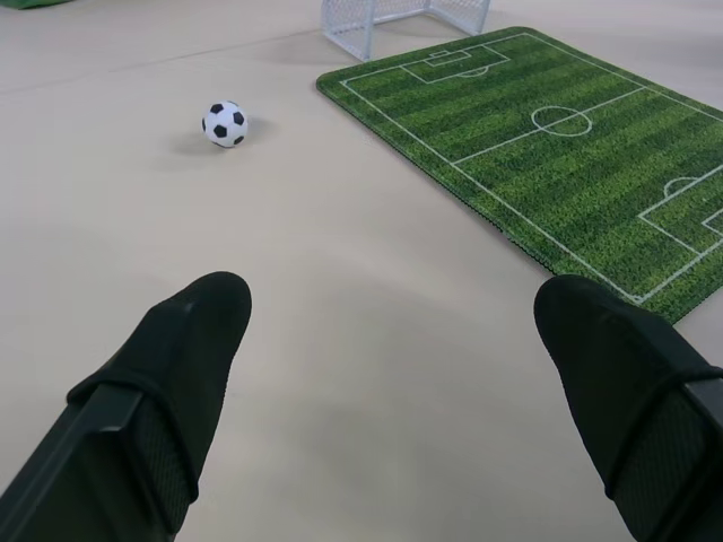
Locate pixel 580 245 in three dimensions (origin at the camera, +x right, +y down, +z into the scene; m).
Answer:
(0.094, -0.012, 0.189)

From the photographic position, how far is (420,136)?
0.25 m

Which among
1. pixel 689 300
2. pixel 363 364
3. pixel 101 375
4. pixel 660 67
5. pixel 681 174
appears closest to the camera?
pixel 101 375

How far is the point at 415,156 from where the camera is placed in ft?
0.77

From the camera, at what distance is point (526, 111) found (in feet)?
0.89

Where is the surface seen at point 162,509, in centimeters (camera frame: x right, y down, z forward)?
(-3.0, 3.6, 6.7)

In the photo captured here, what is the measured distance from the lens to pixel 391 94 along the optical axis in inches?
11.11

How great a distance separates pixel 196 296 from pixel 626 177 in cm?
22.4

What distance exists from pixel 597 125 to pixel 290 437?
247mm

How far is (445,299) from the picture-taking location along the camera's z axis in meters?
0.17

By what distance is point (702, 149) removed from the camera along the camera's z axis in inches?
9.65

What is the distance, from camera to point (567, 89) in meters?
0.29

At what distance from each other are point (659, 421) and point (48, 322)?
7.08 inches

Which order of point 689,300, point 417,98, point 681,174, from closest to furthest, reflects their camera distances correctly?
point 689,300
point 681,174
point 417,98

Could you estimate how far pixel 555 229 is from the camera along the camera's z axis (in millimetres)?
196

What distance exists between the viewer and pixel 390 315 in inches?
6.38

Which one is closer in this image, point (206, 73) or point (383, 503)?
point (383, 503)

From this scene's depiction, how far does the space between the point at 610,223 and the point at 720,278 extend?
1.83 inches

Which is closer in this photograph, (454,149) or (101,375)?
(101,375)

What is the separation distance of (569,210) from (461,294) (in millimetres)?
77

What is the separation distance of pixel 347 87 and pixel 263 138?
0.08m

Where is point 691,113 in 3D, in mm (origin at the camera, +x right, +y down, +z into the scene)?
(207, -100, 274)

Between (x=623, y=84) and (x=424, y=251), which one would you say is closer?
(x=424, y=251)
